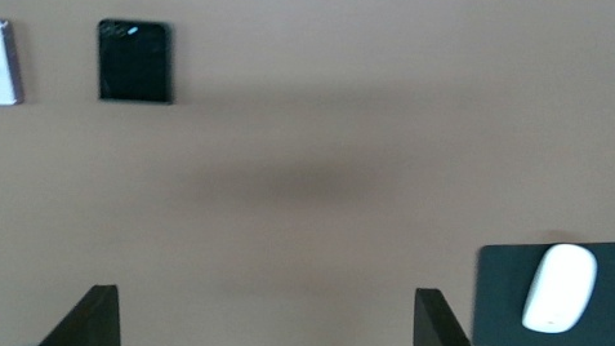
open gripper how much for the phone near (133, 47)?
~7.2 cm.
